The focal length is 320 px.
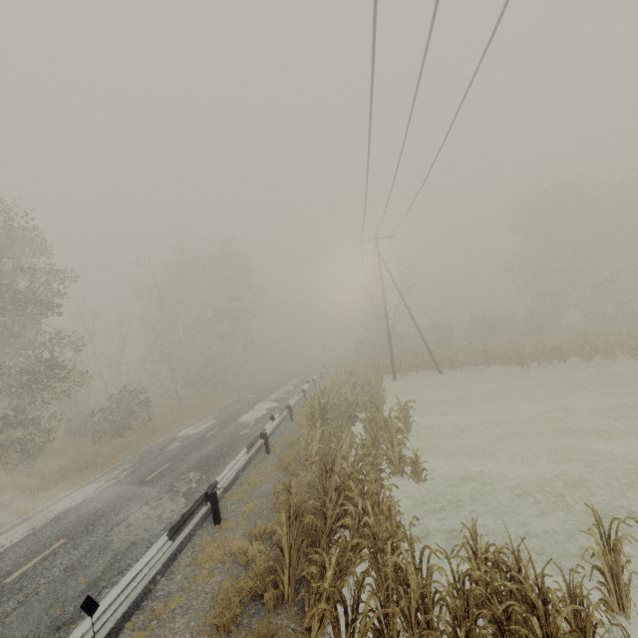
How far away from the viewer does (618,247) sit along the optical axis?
109 feet

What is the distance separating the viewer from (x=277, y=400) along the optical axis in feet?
81.8

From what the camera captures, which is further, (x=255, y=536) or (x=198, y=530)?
(x=198, y=530)

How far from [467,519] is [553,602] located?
4.70 meters

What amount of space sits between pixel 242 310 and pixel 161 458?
24.1 metres

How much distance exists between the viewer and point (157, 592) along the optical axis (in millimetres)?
6500

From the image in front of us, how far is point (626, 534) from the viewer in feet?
15.8

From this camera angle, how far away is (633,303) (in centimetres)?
3469

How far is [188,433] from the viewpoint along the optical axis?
62.9 ft

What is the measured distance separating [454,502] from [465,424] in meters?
6.67

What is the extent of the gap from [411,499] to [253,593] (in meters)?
5.20

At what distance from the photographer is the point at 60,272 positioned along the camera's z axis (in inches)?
677

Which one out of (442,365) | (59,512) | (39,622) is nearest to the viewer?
(39,622)

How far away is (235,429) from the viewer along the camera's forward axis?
59.0 feet

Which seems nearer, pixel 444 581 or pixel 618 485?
pixel 444 581

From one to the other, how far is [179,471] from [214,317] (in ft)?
77.8

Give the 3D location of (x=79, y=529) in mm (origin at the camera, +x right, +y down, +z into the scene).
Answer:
(-6970, 6129, 9273)

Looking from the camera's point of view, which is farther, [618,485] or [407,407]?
[407,407]

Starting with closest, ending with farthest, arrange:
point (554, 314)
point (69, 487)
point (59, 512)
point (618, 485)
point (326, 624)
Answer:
1. point (326, 624)
2. point (618, 485)
3. point (59, 512)
4. point (69, 487)
5. point (554, 314)

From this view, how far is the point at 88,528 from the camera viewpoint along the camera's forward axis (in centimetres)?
924

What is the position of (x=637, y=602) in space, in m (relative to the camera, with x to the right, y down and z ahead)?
(5.15, 4.59, 5.16)
